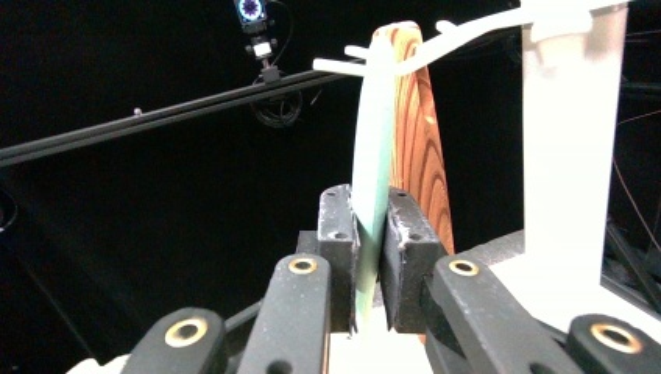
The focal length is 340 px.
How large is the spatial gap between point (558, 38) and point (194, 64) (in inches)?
36.99

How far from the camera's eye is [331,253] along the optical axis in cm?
7.9

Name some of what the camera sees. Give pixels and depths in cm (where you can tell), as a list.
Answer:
- spatula (373, 133)
- wooden utensil (421, 141): 8.7 cm

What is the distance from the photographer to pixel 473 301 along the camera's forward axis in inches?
2.38

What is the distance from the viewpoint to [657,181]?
110.2 centimetres

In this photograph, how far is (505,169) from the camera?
123.9 cm

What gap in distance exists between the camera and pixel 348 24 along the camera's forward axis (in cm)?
95.4

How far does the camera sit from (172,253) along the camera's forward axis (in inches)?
41.76

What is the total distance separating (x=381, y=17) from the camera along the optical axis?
973mm

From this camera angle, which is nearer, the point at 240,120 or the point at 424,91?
the point at 424,91

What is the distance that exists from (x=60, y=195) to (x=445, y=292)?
1155mm

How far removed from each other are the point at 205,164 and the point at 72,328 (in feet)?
2.26

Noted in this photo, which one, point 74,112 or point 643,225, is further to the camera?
point 643,225

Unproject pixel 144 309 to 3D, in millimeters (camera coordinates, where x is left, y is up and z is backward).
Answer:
(616, -406, -1117)

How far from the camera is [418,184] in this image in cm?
8.7

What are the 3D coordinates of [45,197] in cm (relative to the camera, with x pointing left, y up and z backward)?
(78.0, -2.8, -92.3)

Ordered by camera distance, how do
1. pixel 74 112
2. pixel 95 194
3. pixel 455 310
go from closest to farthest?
1. pixel 455 310
2. pixel 74 112
3. pixel 95 194

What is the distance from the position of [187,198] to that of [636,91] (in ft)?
4.44
